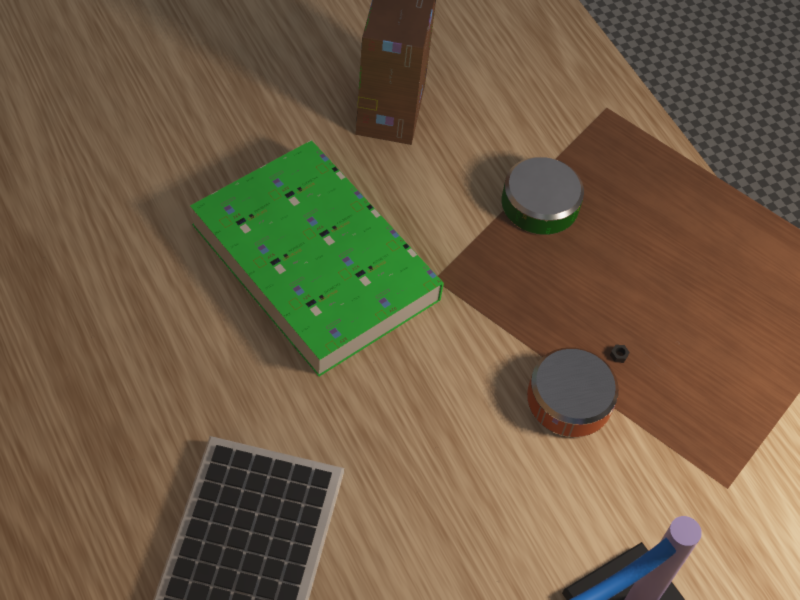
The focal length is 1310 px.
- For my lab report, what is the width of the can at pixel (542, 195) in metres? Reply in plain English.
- The can at pixel (542, 195) has a width of 0.08 m.
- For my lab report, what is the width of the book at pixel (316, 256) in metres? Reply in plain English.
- The book at pixel (316, 256) has a width of 0.16 m.
